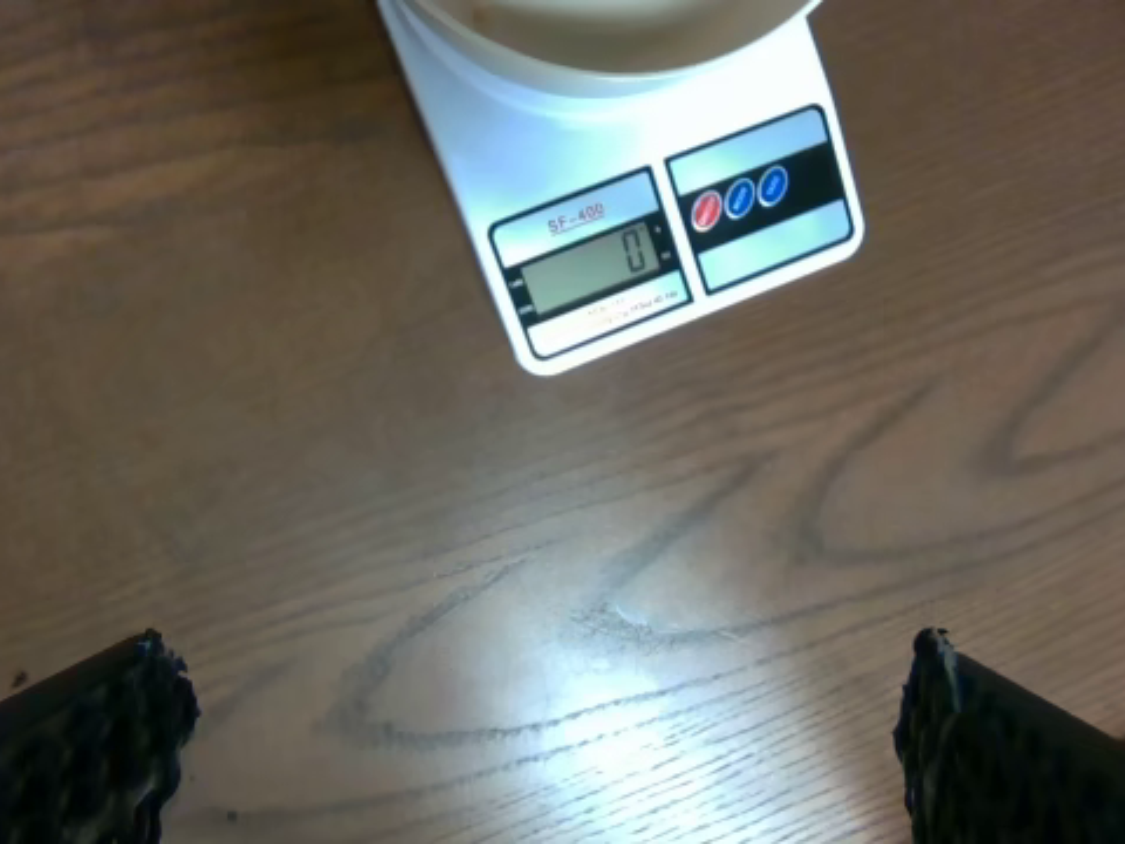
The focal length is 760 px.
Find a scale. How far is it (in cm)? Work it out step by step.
Location: (657, 200)
Edges: (453, 193), (816, 53)
Span in pixels = √((816 − 453)² + (193 − 53)²) = 389 px
Physical span ≈ 15.0 cm
Distance from the camera = focal length × physical span / span in pixels = 760 × 15.0 / 389 = 29.3 cm
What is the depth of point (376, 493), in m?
0.307
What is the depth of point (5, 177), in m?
0.281
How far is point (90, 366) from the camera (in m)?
0.290
